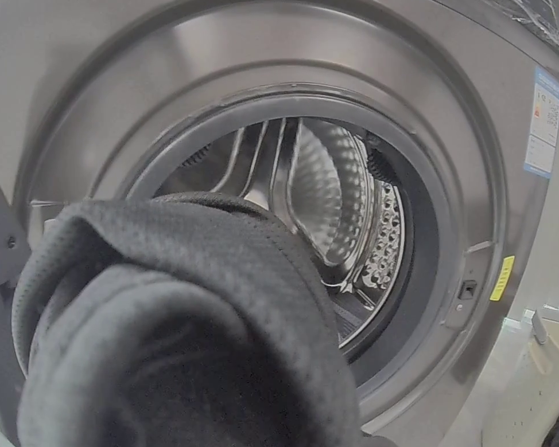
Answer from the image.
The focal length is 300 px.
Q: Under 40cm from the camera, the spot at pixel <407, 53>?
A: yes
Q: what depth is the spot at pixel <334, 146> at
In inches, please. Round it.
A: 21
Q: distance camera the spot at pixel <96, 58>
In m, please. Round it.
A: 0.16
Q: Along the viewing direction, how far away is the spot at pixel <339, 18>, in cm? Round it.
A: 19
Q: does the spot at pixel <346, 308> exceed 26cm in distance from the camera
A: yes
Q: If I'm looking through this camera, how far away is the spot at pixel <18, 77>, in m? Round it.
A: 0.14
